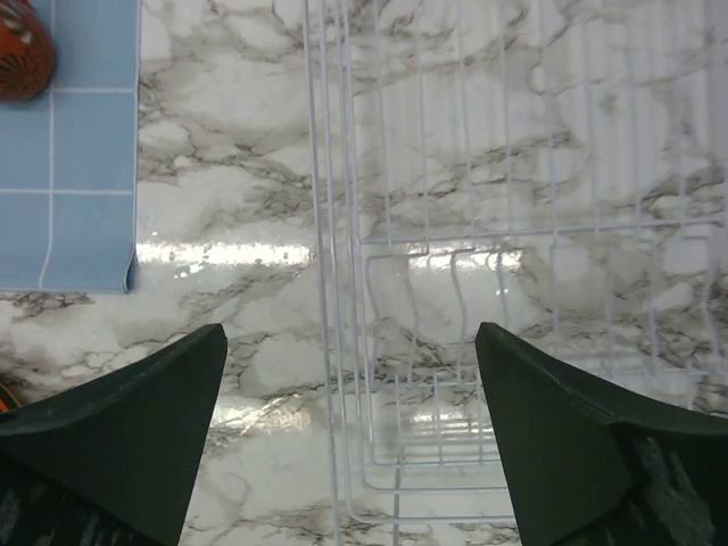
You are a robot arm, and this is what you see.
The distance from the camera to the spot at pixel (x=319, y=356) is 358mm.
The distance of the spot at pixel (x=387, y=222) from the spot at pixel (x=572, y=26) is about 207mm.
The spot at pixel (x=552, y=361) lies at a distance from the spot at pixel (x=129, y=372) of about 101mm.
